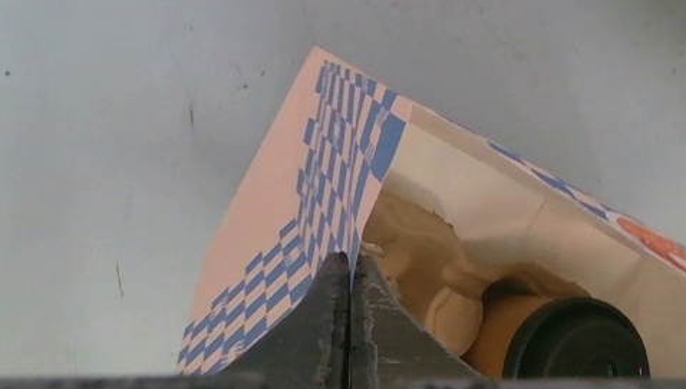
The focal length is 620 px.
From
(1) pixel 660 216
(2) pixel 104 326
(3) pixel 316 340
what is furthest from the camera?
(1) pixel 660 216

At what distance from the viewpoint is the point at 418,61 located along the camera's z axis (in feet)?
1.718

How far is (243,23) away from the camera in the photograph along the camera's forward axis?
0.526m

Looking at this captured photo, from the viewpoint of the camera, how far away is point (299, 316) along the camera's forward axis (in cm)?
10.2

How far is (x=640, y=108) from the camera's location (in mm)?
520

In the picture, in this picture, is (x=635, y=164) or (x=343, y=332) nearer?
(x=343, y=332)

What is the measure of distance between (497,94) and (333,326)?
453 millimetres

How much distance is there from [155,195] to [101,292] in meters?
0.082

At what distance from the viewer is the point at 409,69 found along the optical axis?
521mm

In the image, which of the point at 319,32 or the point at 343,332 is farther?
the point at 319,32

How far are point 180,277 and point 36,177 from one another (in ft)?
0.459

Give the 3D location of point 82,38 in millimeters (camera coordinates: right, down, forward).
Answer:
(-217, -130, 517)

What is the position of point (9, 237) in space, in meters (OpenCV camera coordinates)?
(-0.253, 0.033, 0.472)

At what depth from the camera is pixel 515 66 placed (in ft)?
1.724

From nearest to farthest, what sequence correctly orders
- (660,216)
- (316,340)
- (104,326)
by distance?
(316,340) < (104,326) < (660,216)

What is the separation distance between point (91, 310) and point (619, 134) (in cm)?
44.5

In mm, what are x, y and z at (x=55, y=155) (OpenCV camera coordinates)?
(-227, -31, 490)

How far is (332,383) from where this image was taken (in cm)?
7.7

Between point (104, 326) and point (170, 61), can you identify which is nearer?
point (104, 326)

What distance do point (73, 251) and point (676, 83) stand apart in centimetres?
51.7

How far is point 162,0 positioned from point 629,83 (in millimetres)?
407

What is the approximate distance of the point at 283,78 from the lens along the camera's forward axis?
51.4cm

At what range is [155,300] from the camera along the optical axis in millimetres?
465
